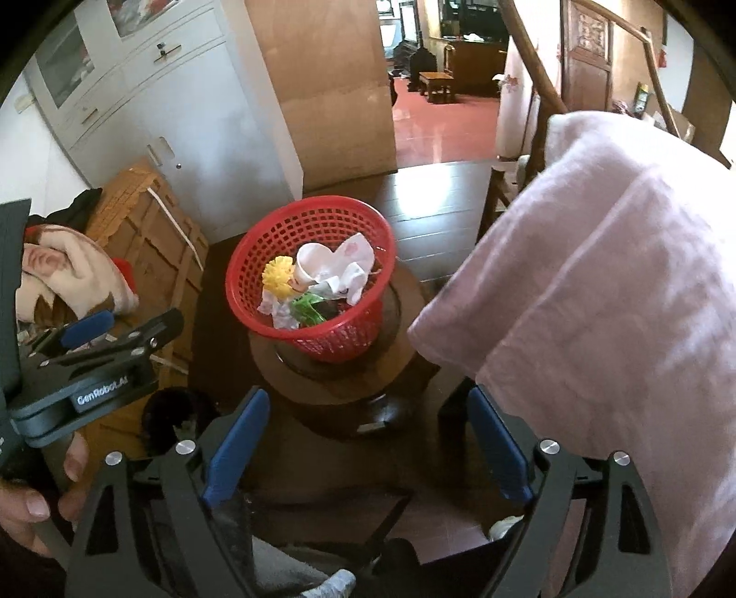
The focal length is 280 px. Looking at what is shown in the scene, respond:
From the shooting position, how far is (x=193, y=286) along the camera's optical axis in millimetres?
994

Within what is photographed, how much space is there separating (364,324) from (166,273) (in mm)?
857

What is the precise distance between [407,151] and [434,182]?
1.671 ft

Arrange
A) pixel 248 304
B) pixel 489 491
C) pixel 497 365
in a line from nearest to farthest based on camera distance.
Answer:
pixel 497 365
pixel 248 304
pixel 489 491

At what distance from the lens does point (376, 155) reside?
1.36m

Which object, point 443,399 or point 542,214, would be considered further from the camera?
point 443,399

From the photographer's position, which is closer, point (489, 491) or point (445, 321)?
point (445, 321)

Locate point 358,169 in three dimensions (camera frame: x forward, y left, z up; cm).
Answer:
(141.2, 6.3, 79.4)

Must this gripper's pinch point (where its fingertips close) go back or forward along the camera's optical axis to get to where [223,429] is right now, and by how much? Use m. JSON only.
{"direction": "back", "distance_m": 0.053}

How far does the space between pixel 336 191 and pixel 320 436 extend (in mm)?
1144

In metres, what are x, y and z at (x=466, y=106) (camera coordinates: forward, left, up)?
(2.003, -0.899, 1.935)

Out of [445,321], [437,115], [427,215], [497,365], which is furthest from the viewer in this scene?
[437,115]

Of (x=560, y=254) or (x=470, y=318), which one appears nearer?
(x=560, y=254)

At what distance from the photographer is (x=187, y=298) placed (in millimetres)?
941

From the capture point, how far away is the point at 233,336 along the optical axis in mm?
911

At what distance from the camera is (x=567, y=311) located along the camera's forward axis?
10.3cm

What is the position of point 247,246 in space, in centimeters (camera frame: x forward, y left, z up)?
(34.0, 16.0, 8.8)

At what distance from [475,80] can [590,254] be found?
337.0 cm

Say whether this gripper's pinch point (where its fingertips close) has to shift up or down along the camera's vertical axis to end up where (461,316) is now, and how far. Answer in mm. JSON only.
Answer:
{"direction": "up", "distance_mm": 34}

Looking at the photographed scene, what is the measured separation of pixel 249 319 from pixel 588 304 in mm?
290

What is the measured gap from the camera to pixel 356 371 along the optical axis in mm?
433

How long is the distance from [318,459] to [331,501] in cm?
12.6

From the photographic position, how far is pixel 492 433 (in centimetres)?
8.3

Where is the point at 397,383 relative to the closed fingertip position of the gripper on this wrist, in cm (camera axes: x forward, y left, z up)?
(30.9, -4.3, -7.4)

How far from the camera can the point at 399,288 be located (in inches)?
19.19

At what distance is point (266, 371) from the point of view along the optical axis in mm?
457

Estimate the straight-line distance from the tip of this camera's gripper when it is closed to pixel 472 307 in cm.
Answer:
10.4
